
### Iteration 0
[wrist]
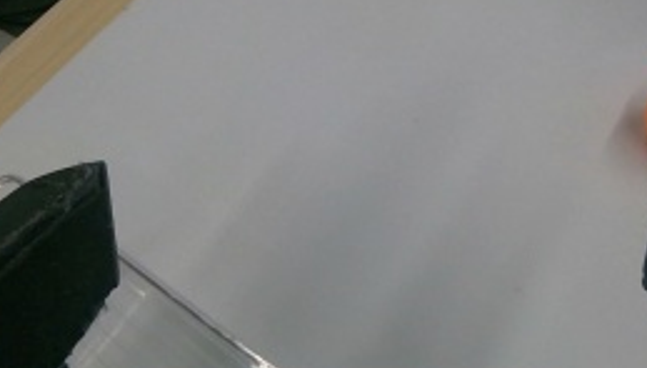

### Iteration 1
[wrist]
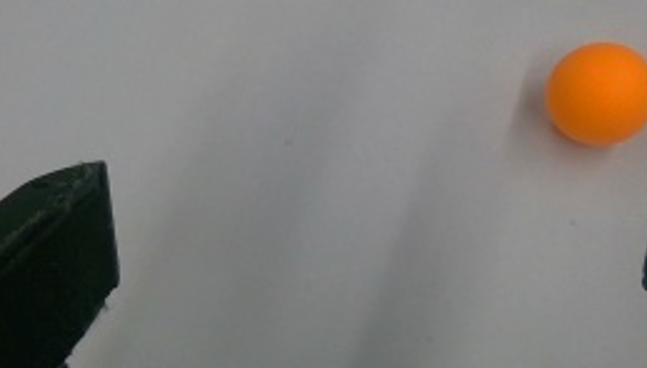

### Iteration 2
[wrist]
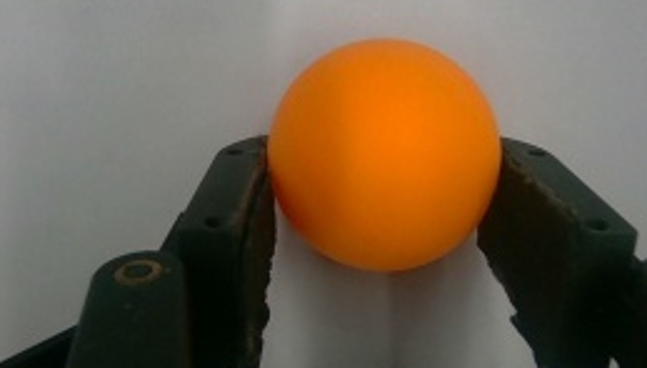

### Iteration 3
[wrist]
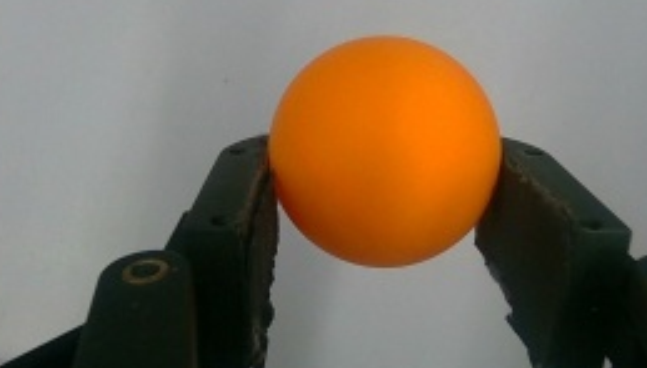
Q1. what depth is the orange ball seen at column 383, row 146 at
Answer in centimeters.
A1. 7.2 cm.

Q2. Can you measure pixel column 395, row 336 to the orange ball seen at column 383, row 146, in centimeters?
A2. 19.1 cm.

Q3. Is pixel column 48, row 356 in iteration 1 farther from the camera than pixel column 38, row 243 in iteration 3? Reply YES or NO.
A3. NO.

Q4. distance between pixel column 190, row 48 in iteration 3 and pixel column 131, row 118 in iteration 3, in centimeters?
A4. 4.7 cm.

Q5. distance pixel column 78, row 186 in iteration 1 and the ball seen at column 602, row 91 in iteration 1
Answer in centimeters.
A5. 18.6 cm.

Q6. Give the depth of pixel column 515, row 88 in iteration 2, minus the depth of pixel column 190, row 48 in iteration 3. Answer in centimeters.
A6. -15.9 cm.

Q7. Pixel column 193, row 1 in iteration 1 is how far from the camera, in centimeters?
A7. 29.3 cm.

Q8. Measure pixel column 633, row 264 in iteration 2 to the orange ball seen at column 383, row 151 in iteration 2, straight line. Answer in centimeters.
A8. 3.6 cm.

